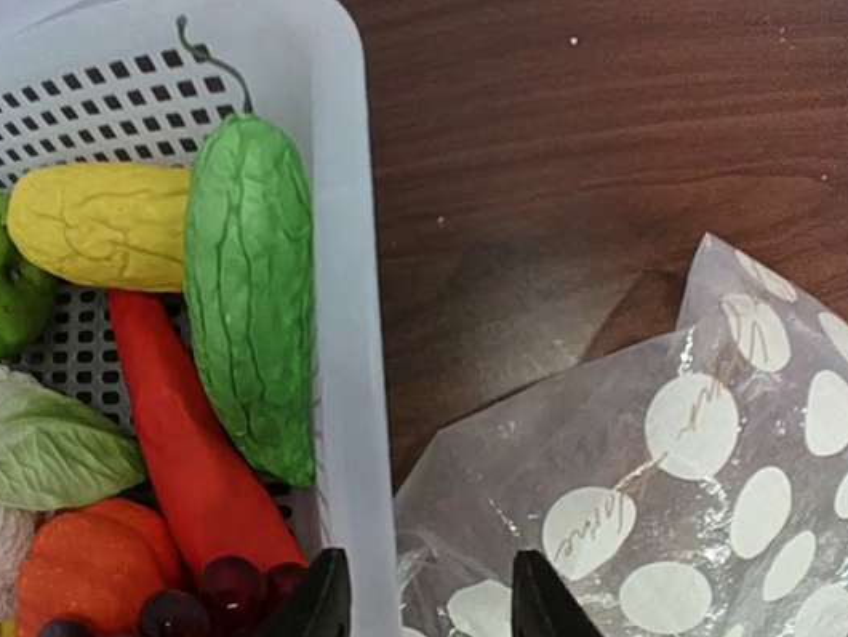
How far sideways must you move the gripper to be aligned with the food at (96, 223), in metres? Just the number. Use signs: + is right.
-0.116

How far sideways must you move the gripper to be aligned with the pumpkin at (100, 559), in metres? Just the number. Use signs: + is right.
-0.103

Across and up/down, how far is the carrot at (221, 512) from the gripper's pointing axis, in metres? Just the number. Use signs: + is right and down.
(-0.069, 0.044)

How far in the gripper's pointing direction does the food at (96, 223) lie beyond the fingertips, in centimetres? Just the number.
9.4

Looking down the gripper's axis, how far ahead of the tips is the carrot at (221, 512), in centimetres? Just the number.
5.3

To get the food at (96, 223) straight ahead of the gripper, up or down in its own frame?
up

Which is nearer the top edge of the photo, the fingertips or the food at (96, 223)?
the food at (96, 223)

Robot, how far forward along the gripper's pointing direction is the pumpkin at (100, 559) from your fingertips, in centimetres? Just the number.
2.4

